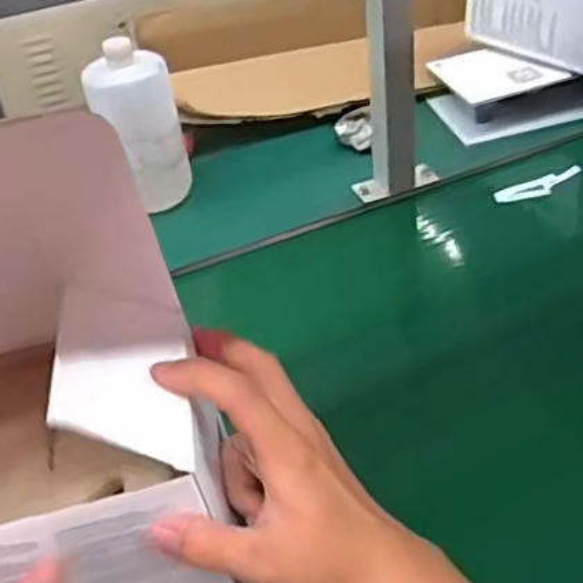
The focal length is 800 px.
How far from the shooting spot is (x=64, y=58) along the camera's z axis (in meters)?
1.891

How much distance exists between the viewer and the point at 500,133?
3.359 ft

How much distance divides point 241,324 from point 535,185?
46.0 cm

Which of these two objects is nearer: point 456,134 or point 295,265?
point 456,134

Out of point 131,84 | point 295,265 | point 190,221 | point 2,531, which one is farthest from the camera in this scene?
point 295,265

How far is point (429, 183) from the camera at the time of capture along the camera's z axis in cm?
96.0

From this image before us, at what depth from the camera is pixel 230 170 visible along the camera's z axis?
102.4 cm

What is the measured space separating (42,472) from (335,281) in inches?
30.29

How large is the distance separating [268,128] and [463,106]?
264mm

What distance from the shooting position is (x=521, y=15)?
104.7cm

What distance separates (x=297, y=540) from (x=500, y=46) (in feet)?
2.910

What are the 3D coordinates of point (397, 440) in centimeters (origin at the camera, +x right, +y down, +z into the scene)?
(15.6, 21.5, 119.8)

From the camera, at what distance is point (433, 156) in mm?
1043

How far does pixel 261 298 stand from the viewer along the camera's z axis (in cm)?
116.2

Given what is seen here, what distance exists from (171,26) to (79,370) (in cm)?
125.9

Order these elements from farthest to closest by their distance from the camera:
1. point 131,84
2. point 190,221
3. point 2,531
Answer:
point 190,221 → point 131,84 → point 2,531

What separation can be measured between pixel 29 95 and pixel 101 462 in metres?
1.709

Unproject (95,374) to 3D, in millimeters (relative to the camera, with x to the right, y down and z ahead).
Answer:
(-96, 39, 401)

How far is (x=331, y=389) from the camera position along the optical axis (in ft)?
3.905

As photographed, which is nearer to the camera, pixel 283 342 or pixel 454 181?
pixel 454 181

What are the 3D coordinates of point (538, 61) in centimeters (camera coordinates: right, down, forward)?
(33.6, -31.3, 105.3)

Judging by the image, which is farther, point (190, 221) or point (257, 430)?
point (190, 221)

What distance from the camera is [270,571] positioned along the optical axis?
39.9cm
